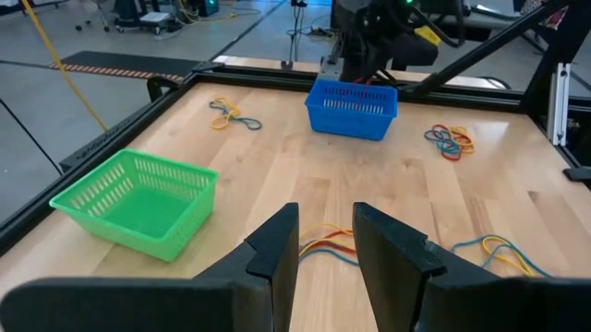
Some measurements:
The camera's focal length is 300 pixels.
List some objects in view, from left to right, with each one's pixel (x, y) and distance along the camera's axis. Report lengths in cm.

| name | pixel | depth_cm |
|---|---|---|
| green plastic basket | [151, 205] | 39.7 |
| yellow rubber band | [222, 122] | 56.7 |
| blue rubber band | [253, 124] | 56.3 |
| blue plastic basket | [361, 111] | 59.3 |

